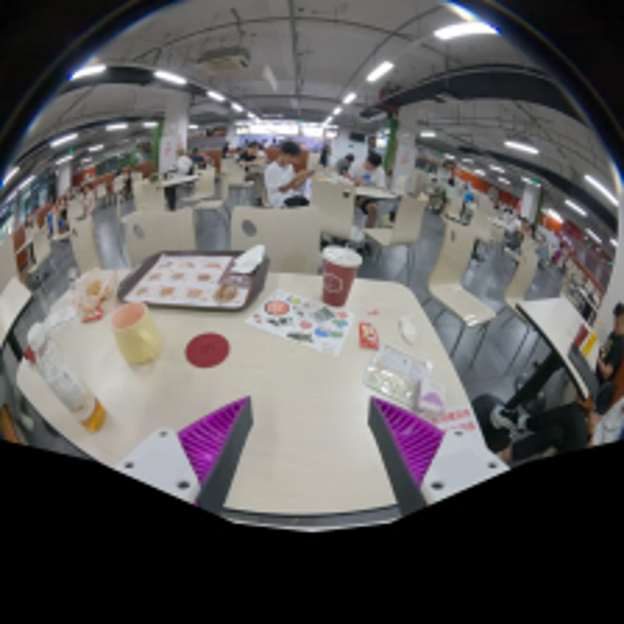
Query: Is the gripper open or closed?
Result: Open
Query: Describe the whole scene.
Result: A fisheye view looks across a pale table holding a dark tray with a printed liner, a yellow mug, a red disc, a tilted clear bottle, a red paper cup, a sheet of colourful stickers or prints and some small packets. A gripper with purple ridged pads reaches in from the bottom edge. Behind it is a large dining hall with many pale chairs and tables, seated people and rows of bright ceiling lights.
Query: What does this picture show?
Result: A two-jawed gripper with purple ridged pads is held over a pale table with a cup, a mug, a bottle and a tray in a busy canteen-style dining hall.
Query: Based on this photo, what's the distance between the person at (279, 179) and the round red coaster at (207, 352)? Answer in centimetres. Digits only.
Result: 232.7
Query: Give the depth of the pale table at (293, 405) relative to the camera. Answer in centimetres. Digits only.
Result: 37.3
